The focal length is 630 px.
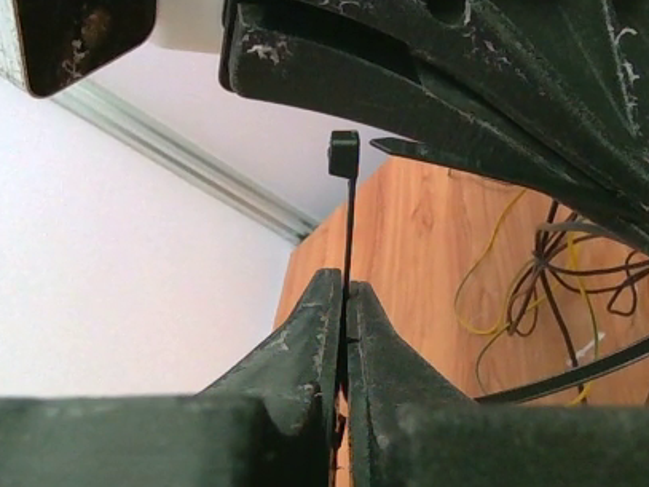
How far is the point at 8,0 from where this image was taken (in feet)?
0.39

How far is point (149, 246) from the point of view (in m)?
0.75

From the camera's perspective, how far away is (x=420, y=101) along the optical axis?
134 millimetres

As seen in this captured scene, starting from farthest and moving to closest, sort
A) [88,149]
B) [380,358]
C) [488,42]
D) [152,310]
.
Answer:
[88,149], [152,310], [488,42], [380,358]

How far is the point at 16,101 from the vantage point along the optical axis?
0.76 meters

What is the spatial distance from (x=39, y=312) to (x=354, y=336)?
60.6cm

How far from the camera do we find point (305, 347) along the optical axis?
9.9 cm

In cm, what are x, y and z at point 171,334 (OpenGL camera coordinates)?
(-17.0, -10.0, -70.4)

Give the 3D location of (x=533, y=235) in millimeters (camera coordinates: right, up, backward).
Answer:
(139, 5, -411)

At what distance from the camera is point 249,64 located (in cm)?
14.0

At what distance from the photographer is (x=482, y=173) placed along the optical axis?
137mm

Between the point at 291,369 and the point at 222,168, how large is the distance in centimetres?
79.2

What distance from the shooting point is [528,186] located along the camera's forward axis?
0.434ft

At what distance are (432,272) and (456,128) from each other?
0.38 m

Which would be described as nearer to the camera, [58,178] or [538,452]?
[538,452]

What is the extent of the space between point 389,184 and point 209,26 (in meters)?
0.53

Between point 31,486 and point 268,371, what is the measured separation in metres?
0.06

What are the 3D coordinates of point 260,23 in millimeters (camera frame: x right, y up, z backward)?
(-14, 48, -133)

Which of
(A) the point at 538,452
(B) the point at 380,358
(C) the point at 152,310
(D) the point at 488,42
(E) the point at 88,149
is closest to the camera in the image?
(A) the point at 538,452

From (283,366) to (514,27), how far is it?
0.08 m

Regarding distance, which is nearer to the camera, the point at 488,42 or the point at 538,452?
the point at 538,452

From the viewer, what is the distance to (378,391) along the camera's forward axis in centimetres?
8.1

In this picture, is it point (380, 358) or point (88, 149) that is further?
point (88, 149)
